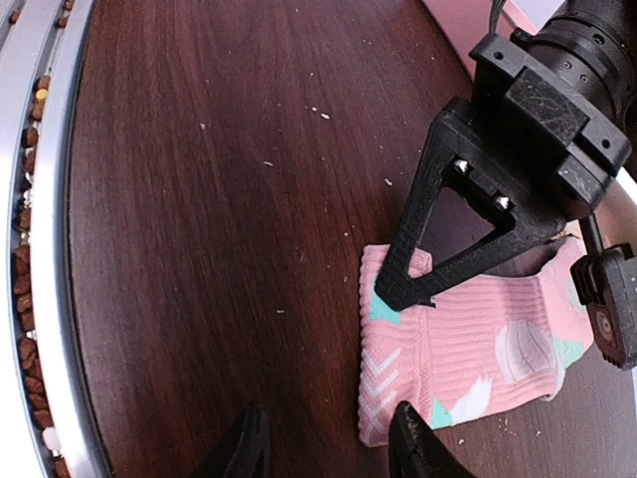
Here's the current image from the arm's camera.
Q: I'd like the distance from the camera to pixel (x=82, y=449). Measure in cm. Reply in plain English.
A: From the lens, pixel (x=82, y=449) is about 7.3 centimeters away.
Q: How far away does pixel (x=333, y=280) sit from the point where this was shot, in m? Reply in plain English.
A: The z-distance from the camera to pixel (x=333, y=280) is 0.144 meters.
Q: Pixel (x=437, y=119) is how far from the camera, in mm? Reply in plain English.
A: The distance from the camera to pixel (x=437, y=119) is 121 millimeters.
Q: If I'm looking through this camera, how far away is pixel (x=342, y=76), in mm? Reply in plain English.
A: Pixel (x=342, y=76) has a depth from the camera of 200 millimeters.
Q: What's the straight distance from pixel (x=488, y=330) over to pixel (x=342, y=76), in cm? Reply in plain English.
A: The Euclidean distance from pixel (x=488, y=330) to pixel (x=342, y=76) measures 17.9 centimeters.
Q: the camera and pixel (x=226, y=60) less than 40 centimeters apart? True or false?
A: true
